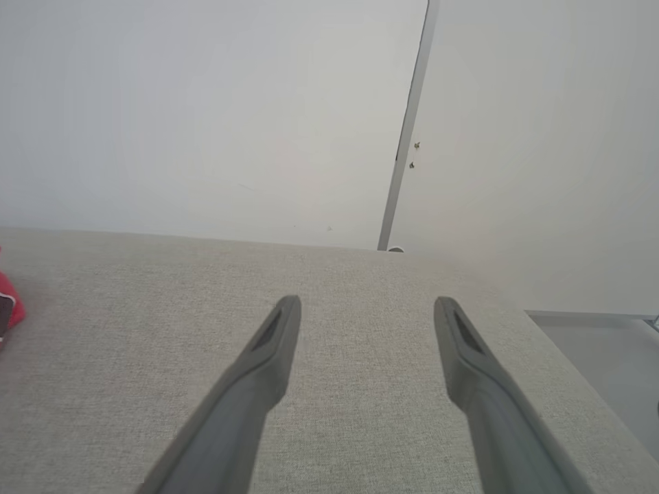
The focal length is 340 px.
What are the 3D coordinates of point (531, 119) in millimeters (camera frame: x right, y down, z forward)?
(387, -246, 623)

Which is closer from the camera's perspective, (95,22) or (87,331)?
(87,331)

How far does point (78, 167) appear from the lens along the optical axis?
1.821 feet

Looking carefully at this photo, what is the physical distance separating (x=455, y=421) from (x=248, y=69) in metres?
0.522

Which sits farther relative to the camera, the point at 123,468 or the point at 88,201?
the point at 88,201

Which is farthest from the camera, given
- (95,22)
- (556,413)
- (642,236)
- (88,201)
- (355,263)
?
(642,236)

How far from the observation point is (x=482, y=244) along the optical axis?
0.742m

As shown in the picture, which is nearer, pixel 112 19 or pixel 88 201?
pixel 112 19

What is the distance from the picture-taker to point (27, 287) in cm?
29.8

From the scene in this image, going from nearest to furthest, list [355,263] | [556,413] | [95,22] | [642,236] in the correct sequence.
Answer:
[556,413], [355,263], [95,22], [642,236]

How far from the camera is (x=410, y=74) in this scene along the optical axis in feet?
1.760

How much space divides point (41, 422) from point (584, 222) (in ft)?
3.110

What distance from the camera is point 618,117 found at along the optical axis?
629 mm

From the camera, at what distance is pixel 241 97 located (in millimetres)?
534

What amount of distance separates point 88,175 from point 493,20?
2.252 ft

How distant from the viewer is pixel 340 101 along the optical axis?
54.7 centimetres

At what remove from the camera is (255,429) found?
0.074 metres

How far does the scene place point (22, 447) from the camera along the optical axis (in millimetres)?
180

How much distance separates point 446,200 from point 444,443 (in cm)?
55.9

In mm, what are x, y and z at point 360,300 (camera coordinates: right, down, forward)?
(33, 54, 343)

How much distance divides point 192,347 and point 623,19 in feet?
2.745

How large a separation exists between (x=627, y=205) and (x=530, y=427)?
0.948m

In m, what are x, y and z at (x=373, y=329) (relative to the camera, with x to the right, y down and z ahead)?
(0.041, 0.076, 0.303)
